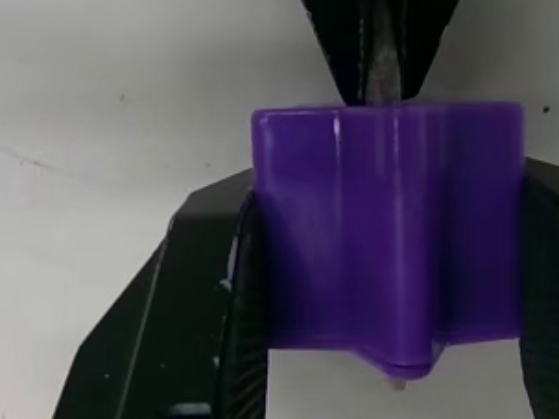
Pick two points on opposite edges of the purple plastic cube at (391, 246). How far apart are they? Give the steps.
Actual span ≈ 3.0 cm
Edges: (386, 104), (397, 379)
Span in pixels = √((397 - 386)² + (379 - 104)²) = 275 px
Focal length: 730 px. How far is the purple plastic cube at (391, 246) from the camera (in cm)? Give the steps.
Depth = focal length · actual span / span in pixels = 730 · 3.0 / 275 = 8.0 cm
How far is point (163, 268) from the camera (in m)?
0.070
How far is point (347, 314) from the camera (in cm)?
8.0
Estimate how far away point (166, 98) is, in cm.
10.2
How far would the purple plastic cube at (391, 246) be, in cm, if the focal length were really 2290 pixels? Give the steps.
Depth = focal length · actual span / span in pixels = 2290 · 3.0 / 275 = 25.0 cm
